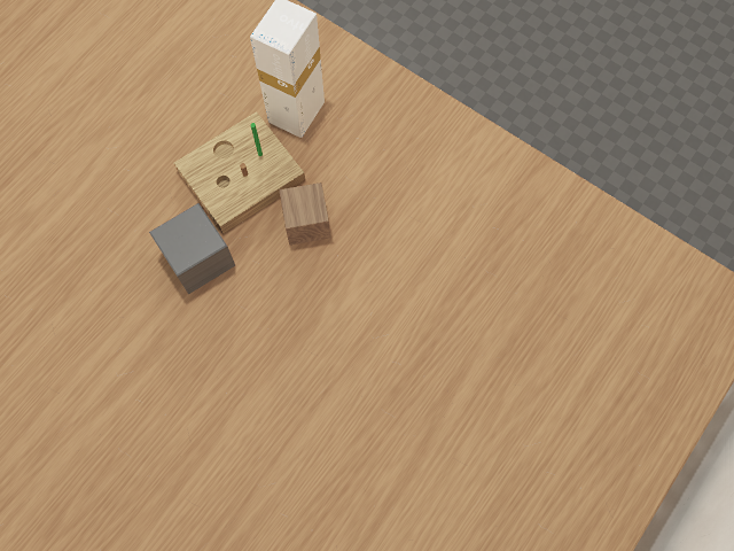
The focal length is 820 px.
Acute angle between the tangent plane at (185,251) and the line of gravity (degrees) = 90
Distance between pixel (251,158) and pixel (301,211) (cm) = 9
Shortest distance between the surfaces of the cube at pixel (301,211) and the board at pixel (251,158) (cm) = 1
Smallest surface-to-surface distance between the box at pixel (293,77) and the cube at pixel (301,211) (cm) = 7
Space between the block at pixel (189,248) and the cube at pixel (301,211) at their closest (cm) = 5
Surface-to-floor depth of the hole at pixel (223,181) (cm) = 1
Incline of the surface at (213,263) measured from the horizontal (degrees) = 90
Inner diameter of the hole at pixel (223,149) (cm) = 2
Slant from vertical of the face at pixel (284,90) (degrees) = 0
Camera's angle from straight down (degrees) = 20
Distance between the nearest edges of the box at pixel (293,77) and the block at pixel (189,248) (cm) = 12
